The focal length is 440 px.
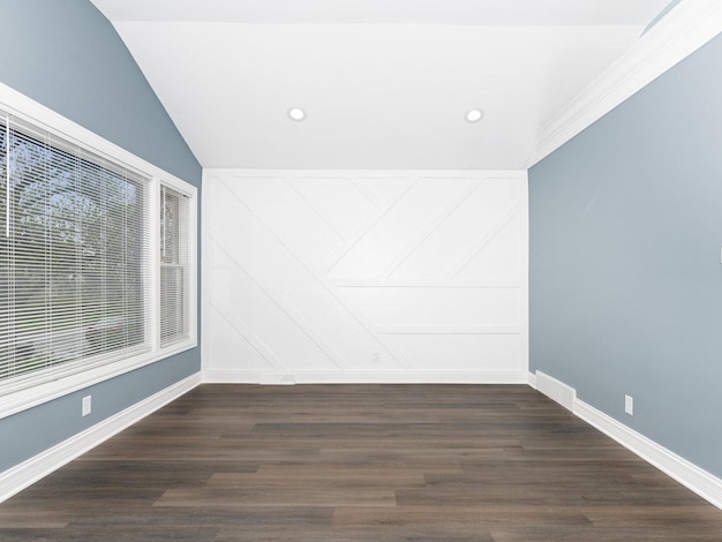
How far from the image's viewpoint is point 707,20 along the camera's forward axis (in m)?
2.29

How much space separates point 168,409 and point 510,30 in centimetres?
412

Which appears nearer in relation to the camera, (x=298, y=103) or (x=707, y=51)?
(x=707, y=51)

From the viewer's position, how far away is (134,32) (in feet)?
10.7

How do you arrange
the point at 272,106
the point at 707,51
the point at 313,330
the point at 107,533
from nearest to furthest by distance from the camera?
the point at 107,533 → the point at 707,51 → the point at 272,106 → the point at 313,330

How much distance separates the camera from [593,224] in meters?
3.47

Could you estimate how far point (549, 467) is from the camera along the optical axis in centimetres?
265

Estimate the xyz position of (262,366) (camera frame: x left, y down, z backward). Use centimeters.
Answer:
(110, 106, -487)

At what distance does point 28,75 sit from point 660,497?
13.4ft

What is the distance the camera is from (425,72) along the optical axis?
3.59 meters

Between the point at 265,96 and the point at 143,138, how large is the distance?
109 centimetres

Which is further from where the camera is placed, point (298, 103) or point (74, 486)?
point (298, 103)

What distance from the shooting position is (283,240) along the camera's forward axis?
16.0ft

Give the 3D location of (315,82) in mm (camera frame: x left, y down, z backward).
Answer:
(388, -1602, -3706)

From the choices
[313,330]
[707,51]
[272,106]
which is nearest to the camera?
[707,51]

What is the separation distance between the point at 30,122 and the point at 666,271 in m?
3.78

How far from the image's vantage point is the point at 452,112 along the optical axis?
4036 millimetres

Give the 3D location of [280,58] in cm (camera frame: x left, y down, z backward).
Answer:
(64, -169, -346)

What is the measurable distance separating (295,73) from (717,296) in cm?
325

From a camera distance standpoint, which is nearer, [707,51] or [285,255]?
[707,51]

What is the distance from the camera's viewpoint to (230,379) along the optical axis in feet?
15.9

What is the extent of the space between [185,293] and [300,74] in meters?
2.48

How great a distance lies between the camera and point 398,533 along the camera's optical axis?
6.47 ft
